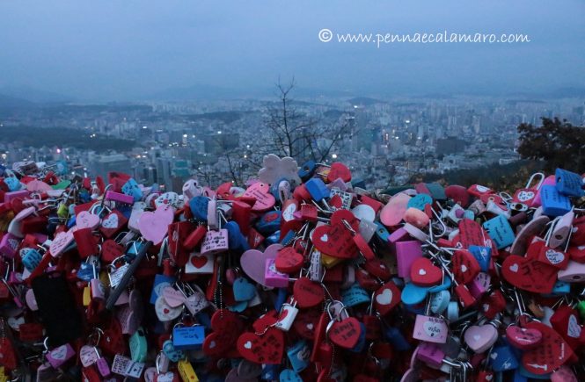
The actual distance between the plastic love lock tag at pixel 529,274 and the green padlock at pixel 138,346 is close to 63.7 cm.
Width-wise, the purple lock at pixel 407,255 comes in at 3.8 cm.
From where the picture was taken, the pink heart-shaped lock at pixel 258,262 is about 95.2 cm away.
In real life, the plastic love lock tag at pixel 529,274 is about 7.7 cm long.
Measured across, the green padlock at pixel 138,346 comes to 3.0 cm.
